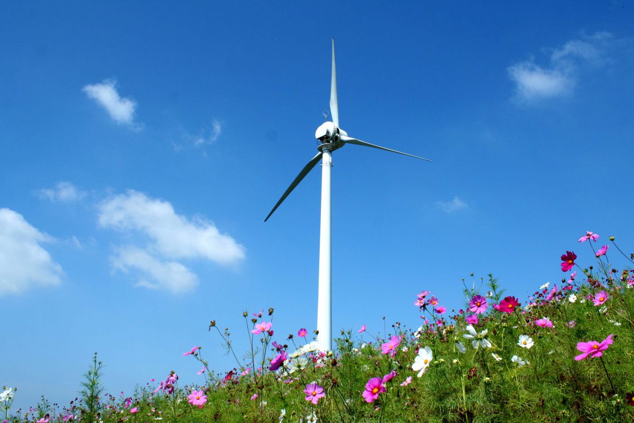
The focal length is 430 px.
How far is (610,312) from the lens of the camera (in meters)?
3.96

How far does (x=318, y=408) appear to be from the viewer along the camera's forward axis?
10.2ft

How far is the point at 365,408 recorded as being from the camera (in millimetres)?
3335

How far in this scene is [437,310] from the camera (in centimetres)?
407

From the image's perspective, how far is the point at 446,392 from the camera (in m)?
3.13

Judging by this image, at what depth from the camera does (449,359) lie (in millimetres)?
3405

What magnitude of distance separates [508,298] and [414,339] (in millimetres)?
2859

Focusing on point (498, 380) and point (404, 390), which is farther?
point (404, 390)

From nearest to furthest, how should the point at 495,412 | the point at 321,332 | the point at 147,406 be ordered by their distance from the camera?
the point at 495,412, the point at 147,406, the point at 321,332

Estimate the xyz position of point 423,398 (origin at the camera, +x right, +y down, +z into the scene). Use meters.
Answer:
(0.79, 1.40, 3.18)

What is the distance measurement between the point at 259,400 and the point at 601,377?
299 cm

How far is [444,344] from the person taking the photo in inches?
161

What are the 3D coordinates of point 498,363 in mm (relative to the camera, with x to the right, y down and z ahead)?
(1504, 1254, 3524)

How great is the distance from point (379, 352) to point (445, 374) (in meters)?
2.47

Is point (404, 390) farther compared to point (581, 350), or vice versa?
point (404, 390)

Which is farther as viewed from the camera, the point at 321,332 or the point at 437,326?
the point at 321,332

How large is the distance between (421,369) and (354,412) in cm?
87

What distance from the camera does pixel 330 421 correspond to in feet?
10.2

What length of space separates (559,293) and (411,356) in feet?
7.16

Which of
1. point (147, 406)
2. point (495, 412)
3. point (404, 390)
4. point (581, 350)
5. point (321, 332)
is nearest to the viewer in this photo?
point (581, 350)

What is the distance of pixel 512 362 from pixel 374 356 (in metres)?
1.44

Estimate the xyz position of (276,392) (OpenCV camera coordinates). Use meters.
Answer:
(-0.46, 2.07, 4.87)

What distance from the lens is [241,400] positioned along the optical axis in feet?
16.1
